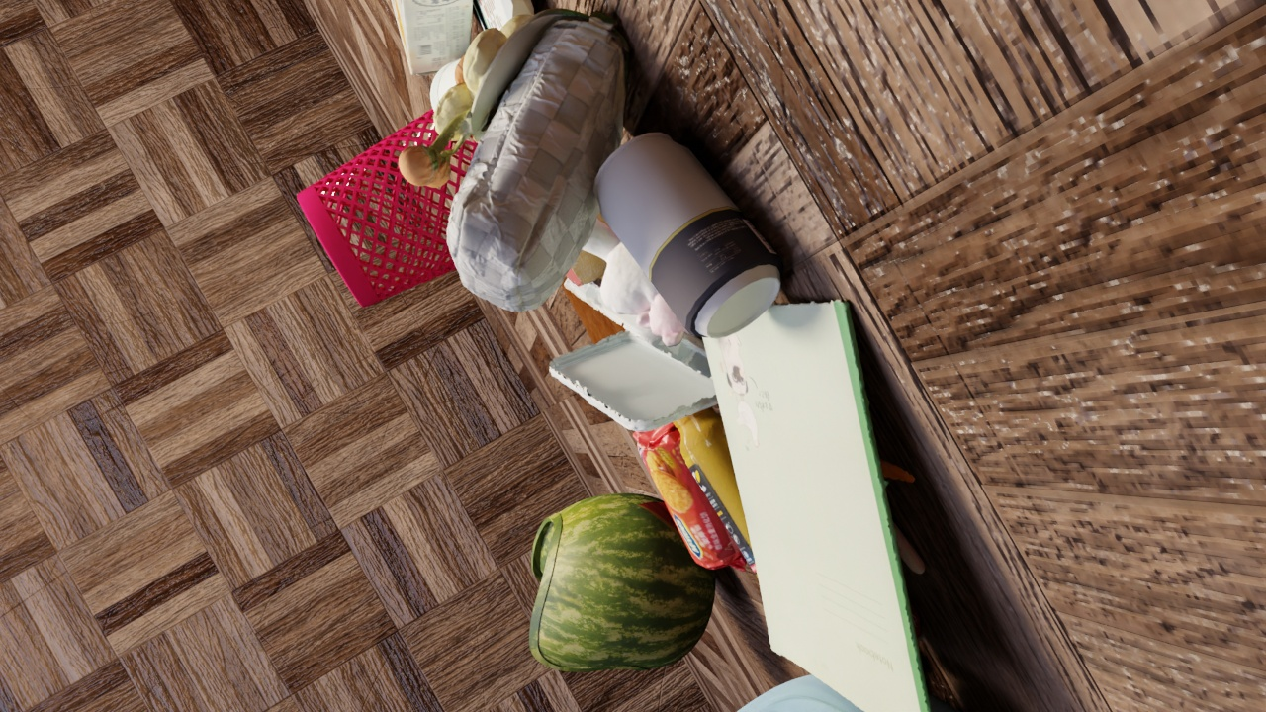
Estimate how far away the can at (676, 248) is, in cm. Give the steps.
Edge pixels: (614, 150), (754, 320)
Real size ~ 12.6 cm
Size in pixels = sqrt((754 - 614)**2 + (320 - 150)**2) = 220 px
Focal length ~ 910 px
Distance = focal length * real size / size in pixels = 910 * 12.6 / 220 = 52.1 cm
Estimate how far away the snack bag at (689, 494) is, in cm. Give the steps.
Edge pixels: (651, 431), (723, 568)
Real size ~ 14.6 cm
Size in pixels = sqrt((723 - 651)**2 + (568 - 431)**2) = 155 px
Distance = focal length * real size / size in pixels = 910 * 14.6 / 155 = 85.7 cm
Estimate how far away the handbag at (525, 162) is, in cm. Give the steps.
Edge pixels: (578, 13), (490, 303)
Real size ~ 18.9 cm
Size in pixels = sqrt((578 - 490)**2 + (303 - 13)**2) = 303 px
Distance = focal length * real size / size in pixels = 910 * 18.9 / 303 = 56.8 cm
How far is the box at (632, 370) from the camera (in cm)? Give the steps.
Edge pixels: (549, 372), (710, 372)
Real size ~ 13.0 cm
Size in pixels = 710 - 549 = 161 px
Distance = focal length * real size / size in pixels = 910 * 13.0 / 161 = 73.5 cm
